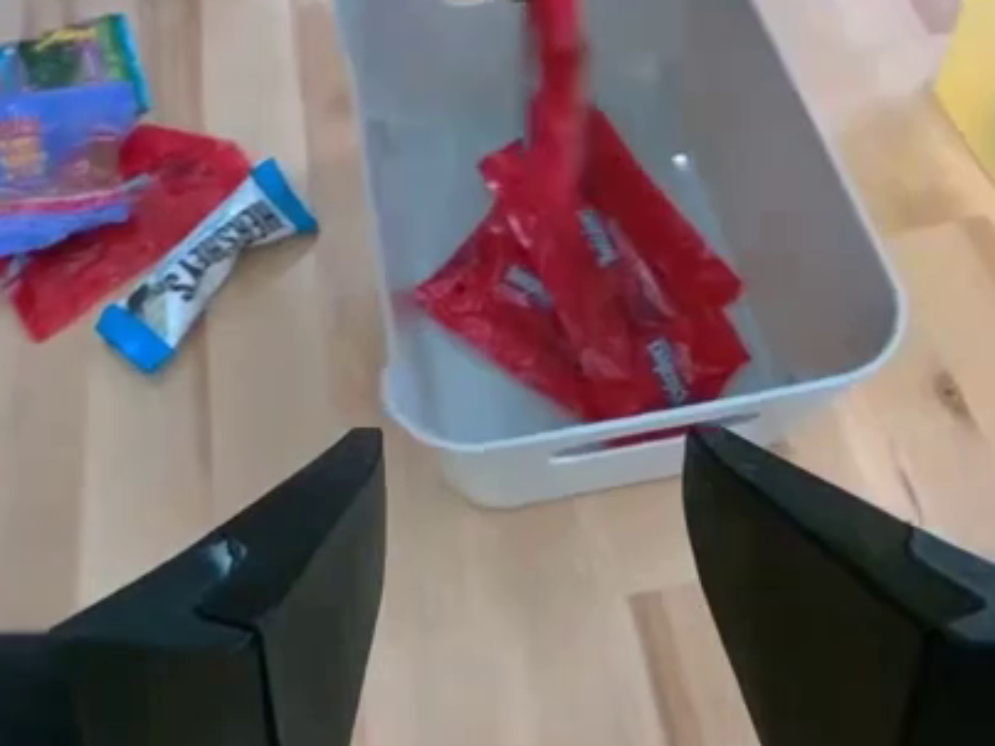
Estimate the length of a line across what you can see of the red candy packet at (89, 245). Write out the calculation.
Physical span ≈ 10.4 cm
Endpoints: (17, 311), (208, 139)
Span in pixels = √((208 − 17)² + (311 − 139)²) = 257 px
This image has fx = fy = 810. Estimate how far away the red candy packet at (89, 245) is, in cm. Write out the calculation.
Distance = focal length × physical span / span in pixels = 810 × 10.4 / 257 = 32.8 cm
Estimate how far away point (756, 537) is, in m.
0.087
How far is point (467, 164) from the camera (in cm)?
33.5
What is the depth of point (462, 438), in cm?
27.9
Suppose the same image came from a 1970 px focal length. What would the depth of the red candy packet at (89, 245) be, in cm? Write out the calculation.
Distance = focal length × physical span / span in pixels = 1970 × 10.4 / 257 = 79.7 cm
